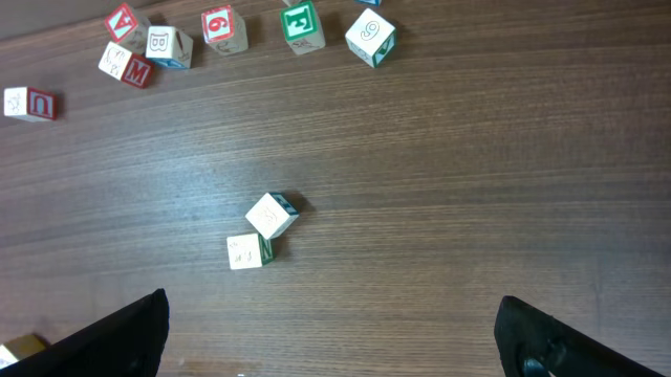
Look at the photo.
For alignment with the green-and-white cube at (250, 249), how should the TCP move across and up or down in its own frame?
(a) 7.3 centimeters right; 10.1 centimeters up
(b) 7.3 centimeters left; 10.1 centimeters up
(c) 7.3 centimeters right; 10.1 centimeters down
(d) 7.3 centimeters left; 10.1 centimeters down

(d) 7.3 centimeters left; 10.1 centimeters down

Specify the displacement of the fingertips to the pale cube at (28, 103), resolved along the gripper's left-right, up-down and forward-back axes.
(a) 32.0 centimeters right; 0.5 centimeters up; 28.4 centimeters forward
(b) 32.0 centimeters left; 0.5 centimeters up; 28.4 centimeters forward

(b) 32.0 centimeters left; 0.5 centimeters up; 28.4 centimeters forward

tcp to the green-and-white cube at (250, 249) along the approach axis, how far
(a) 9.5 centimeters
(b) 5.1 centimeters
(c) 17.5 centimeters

(c) 17.5 centimeters

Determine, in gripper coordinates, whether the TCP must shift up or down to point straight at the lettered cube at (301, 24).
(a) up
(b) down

(a) up

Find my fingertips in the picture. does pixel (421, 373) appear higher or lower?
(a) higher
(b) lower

(b) lower

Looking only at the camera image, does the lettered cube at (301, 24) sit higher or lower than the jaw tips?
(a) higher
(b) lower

(a) higher

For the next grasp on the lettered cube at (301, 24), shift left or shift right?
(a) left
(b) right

(a) left

